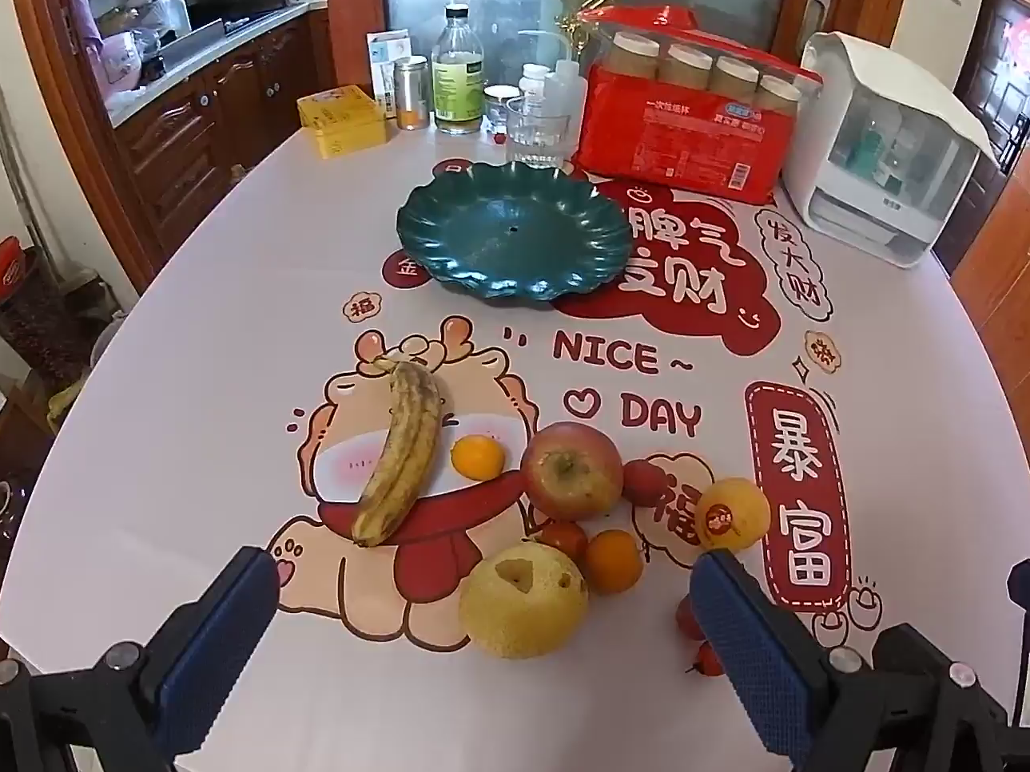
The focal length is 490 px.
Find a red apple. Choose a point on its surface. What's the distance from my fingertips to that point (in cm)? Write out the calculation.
Where the fingertips would meet: at (478, 541), depth ~ 13.1 cm
Red apple: at (572, 470), depth ~ 29.4 cm
Ahead = object depth - fingertip depth = 29.4 - 13.1 = 16.3 cm
Right of the fingertips ~ 5.7 cm
Down from the fingertips ~ 0.0 cm
Total distance = sqrt(ahead**2 + right**2 + down**2) = sqrt(16.3**2 + 5.7**2 + 0.0**2) = 17.3 cm
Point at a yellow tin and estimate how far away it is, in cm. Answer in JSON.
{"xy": [343, 120], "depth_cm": 58.3}
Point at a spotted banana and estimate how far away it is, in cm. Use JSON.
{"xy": [403, 452], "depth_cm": 32.0}
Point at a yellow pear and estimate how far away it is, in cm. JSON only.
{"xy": [522, 599], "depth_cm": 24.7}
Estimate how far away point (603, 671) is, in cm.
27.4
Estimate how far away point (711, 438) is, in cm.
36.8
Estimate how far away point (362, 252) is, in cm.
48.5
